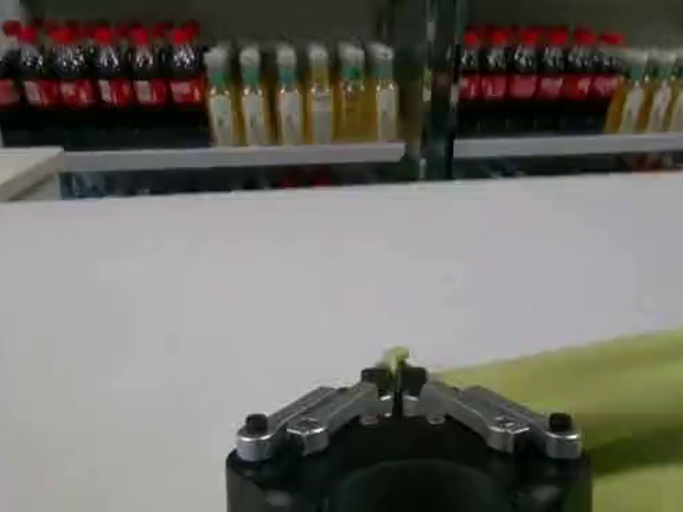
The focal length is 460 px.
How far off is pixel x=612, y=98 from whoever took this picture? about 44 inches
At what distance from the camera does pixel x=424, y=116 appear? about 38 inches
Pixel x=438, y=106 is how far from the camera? about 38 inches
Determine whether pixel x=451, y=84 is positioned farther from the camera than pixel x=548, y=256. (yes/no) yes
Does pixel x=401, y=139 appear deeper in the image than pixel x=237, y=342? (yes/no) yes
